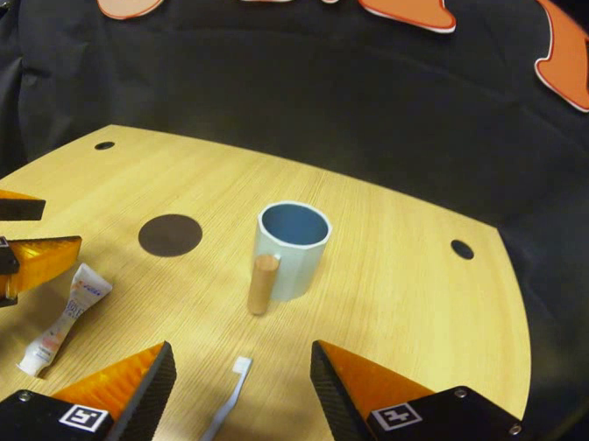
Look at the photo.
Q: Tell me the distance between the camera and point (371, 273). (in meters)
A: 0.377 meters
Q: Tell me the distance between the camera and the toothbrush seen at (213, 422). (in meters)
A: 0.181 meters
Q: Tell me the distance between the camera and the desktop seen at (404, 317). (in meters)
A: 0.323 meters
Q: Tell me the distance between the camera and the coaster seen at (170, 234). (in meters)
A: 0.368 meters
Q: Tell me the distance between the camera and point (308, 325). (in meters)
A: 0.295 meters
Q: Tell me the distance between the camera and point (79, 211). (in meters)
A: 0.369 meters
